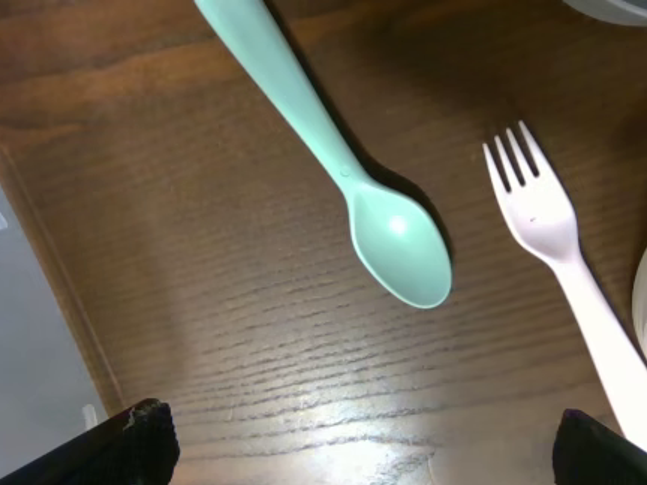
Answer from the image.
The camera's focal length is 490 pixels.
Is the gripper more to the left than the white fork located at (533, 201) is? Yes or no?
yes

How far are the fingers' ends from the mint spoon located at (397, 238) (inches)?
About 4.5 inches straight-line.

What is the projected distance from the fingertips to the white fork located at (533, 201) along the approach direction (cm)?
About 11.6 centimeters.

